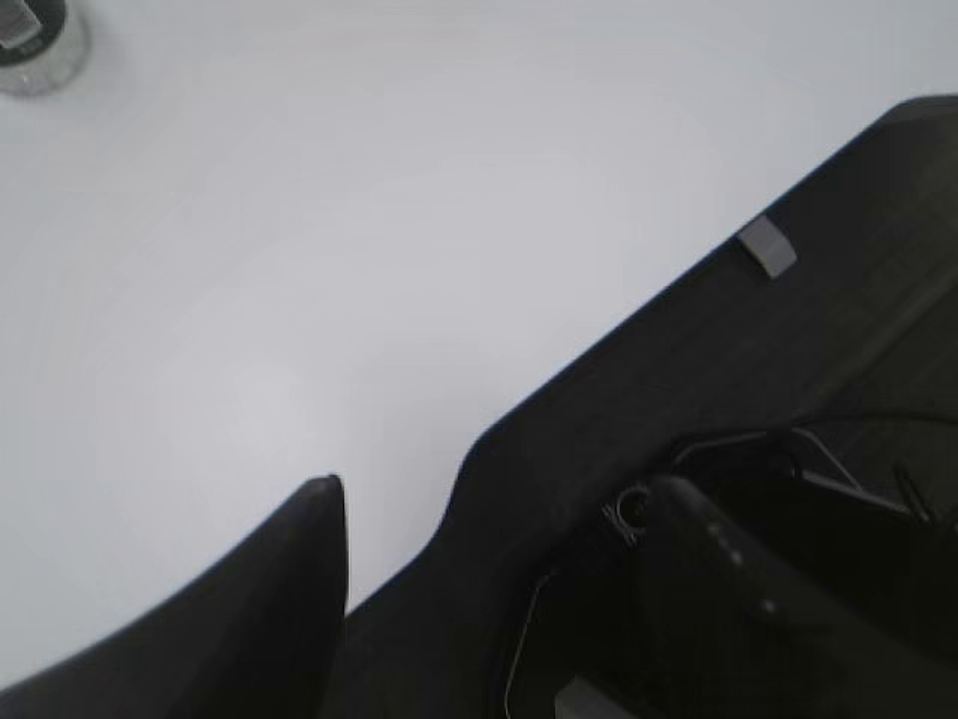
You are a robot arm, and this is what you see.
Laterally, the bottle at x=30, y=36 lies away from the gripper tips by 21 cm to the left.
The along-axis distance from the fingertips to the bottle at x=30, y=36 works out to 27 cm.
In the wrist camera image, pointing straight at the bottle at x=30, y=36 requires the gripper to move up.
